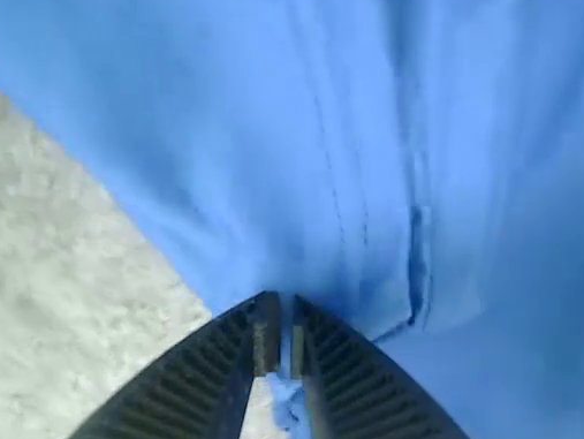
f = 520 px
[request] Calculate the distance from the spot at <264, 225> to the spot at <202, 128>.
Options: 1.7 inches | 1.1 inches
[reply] 1.1 inches
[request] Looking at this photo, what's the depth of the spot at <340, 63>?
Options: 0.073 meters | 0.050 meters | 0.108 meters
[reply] 0.108 meters
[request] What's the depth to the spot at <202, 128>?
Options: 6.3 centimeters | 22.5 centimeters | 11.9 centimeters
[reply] 11.9 centimeters
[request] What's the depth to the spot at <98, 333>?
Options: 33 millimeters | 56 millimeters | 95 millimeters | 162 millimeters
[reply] 162 millimeters
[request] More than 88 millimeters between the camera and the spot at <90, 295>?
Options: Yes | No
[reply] Yes
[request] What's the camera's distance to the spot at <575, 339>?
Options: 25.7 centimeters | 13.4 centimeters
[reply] 13.4 centimeters
